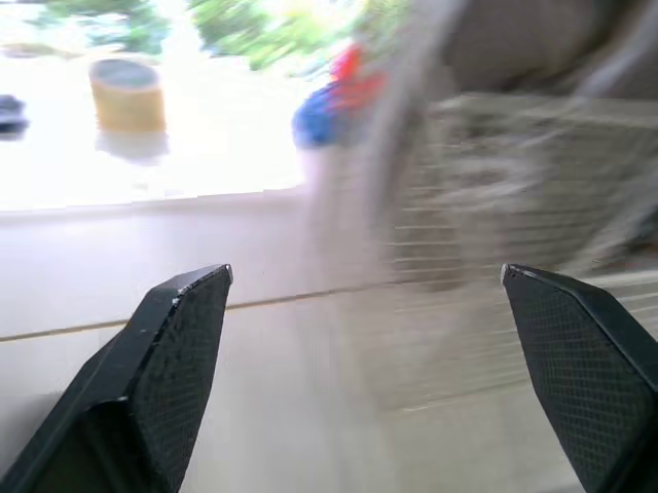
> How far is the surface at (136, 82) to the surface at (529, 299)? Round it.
about 33 centimeters
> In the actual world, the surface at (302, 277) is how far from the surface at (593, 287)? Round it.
about 21 centimeters
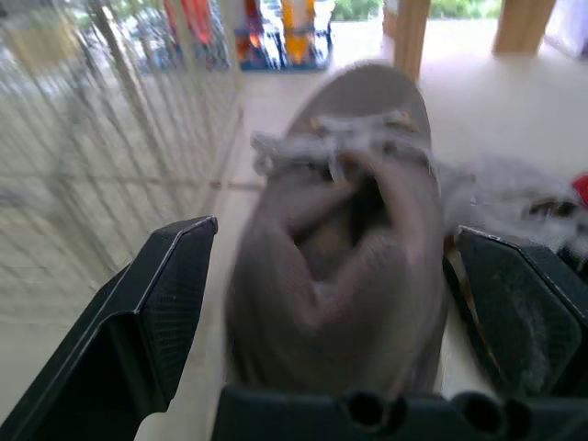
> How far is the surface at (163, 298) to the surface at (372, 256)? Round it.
about 4 centimeters
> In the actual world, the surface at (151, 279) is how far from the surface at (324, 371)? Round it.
about 4 centimeters
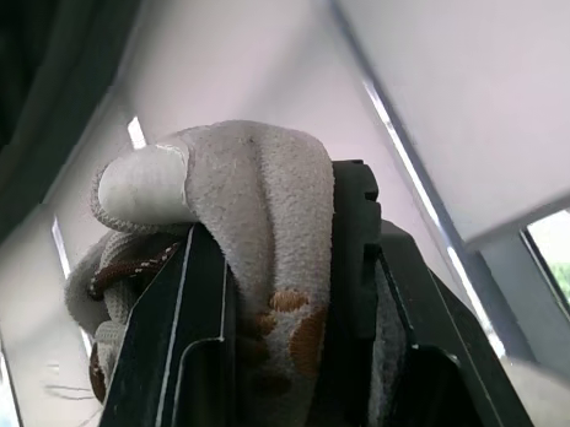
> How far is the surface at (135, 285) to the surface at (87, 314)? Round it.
about 2 centimeters
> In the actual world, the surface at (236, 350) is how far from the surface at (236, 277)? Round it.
about 1 centimeter
